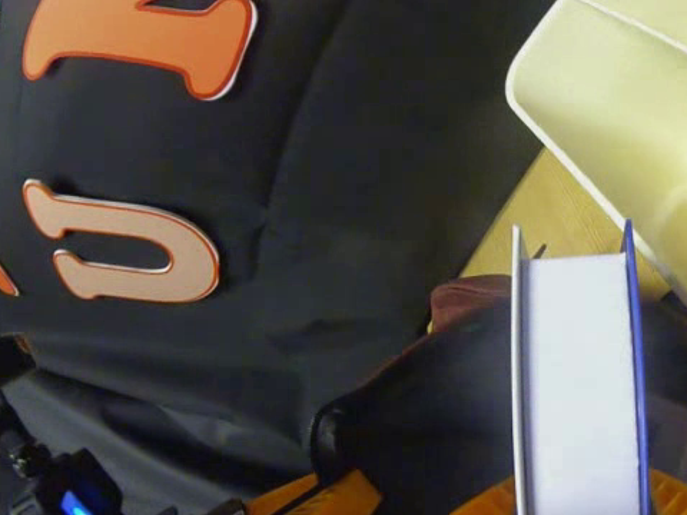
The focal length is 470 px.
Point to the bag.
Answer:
(450, 404)

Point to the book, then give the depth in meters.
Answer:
[577, 432], 0.099 meters

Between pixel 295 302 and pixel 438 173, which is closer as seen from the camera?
pixel 438 173

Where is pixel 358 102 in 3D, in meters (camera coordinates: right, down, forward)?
(0.003, -0.170, 0.436)

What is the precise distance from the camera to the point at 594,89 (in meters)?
0.24

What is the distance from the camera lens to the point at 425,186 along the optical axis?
0.53m

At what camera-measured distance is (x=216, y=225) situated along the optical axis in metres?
0.55

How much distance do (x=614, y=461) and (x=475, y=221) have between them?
52.2cm

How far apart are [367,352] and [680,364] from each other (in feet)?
1.96

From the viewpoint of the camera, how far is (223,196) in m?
0.52

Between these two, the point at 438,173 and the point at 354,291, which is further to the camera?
the point at 354,291

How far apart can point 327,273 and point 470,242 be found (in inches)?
8.13

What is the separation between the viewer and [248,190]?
0.51 meters

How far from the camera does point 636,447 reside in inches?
3.52

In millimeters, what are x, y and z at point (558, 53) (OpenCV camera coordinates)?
(113, -142, 228)

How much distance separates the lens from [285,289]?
665mm

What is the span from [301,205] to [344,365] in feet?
1.21

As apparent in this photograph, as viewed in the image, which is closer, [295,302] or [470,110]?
[470,110]

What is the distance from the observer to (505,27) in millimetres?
372
